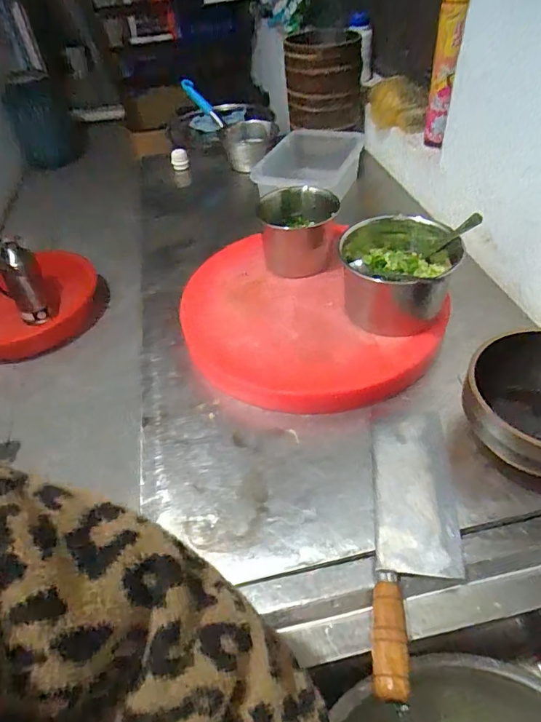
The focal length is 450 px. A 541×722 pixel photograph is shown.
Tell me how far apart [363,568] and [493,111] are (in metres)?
0.67

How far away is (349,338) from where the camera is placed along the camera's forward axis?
622 millimetres

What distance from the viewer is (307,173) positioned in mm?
1051

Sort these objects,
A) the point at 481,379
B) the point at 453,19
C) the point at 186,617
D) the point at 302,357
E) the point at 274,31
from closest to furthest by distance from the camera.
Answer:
the point at 186,617
the point at 481,379
the point at 302,357
the point at 453,19
the point at 274,31

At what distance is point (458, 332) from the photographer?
69.0 cm

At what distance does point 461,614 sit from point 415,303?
14.49 inches

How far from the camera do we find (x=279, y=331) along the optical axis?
2.126 ft

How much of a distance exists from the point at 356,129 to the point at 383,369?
2.410 feet

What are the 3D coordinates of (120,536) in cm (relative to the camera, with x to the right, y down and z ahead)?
(-7.4, 8.6, 21.9)

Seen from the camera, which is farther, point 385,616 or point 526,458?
point 526,458

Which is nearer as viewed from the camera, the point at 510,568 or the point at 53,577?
the point at 53,577

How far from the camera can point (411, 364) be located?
58.3cm

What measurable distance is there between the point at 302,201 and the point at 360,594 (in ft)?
1.85

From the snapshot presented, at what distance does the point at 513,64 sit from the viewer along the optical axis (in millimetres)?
615

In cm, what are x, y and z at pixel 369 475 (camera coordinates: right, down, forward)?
(11.4, 13.3, 51.9)

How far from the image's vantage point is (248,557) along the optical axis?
18.53 inches

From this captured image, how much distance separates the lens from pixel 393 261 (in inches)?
23.99

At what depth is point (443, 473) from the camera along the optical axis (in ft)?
1.71

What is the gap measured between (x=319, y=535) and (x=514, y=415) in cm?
27.2

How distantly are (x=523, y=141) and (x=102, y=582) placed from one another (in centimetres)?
72.9

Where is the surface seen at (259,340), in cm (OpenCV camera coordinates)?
(-1.6, -3.0, 64.0)

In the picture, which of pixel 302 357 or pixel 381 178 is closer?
pixel 302 357

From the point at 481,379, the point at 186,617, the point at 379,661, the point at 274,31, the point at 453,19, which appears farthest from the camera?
the point at 274,31
